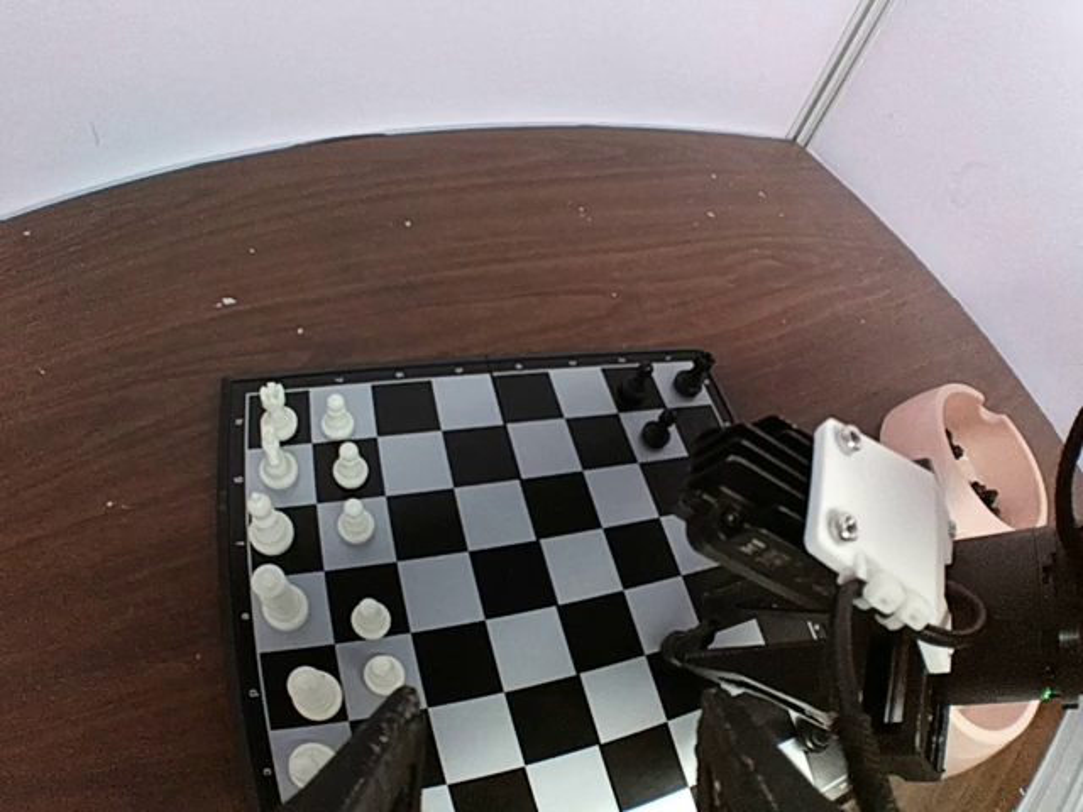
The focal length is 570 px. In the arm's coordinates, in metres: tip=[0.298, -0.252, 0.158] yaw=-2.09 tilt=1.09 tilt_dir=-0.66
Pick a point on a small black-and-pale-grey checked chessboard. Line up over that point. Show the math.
Small black-and-pale-grey checked chessboard: at (532, 565)
Where the gripper would land: (477, 755)
Offset right in the picture: about 0.020 m
Offset up in the picture: about 0.084 m
Picture right, in the arm's axes = (cos(yaw), sin(yaw)) = (cos(-2.09), sin(-2.09)) = (-0.496, -0.868)
Picture up, in the arm's axes = (-sin(yaw), cos(yaw)) = (0.868, -0.496)
Move = offset right * picture right + offset up * picture up = 0.020 * (-0.496, -0.868) + 0.084 * (0.868, -0.496) = (0.063, -0.059) m
Goal = tip + move = (0.298, -0.252) + (0.063, -0.059) = (0.361, -0.311) m
Distance to move = sqrt(0.063^2 + (-0.059)^2) = 0.086 m
Lined up already (within 0.02 m)? 0.086 >= 0.02, so no
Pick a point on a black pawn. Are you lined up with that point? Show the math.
Black pawn: at (689, 379)
Where the gripper would land: (477, 755)
Offset right in the picture: about 0.107 m
Offset up in the picture: about 0.204 m
Picture right, in the arm's axes = (cos(yaw), sin(yaw)) = (cos(-2.09), sin(-2.09)) = (-0.496, -0.868)
Picture up, in the arm's axes = (-sin(yaw), cos(yaw)) = (0.868, -0.496)
Move = offset right * picture right + offset up * picture up = 0.107 * (-0.496, -0.868) + 0.204 * (0.868, -0.496) = (0.124, -0.194) m
Goal = tip + move = (0.298, -0.252) + (0.124, -0.194) = (0.422, -0.446) m
Distance to move = sqrt(0.124^2 + (-0.194)^2) = 0.230 m
Lined up (within 0.02 m)? 0.230 >= 0.02, so no
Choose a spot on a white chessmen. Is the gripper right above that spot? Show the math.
White chessmen: at (283, 601)
Where the gripper would land: (477, 755)
Offset right in the picture: about -0.080 m
Offset up in the picture: about 0.048 m
Picture right, in the arm's axes = (cos(yaw), sin(yaw)) = (cos(-2.09), sin(-2.09)) = (-0.496, -0.868)
Picture up, in the arm's axes = (-sin(yaw), cos(yaw)) = (0.868, -0.496)
Move = offset right * picture right + offset up * picture up = -0.080 * (-0.496, -0.868) + 0.048 * (0.868, -0.496) = (0.081, 0.046) m
Goal = tip + move = (0.298, -0.252) + (0.081, 0.046) = (0.379, -0.206) m
Distance to move = sqrt(0.081^2 + 0.046^2) = 0.093 m
Lined up (within 0.02 m)? 0.093 >= 0.02, so no
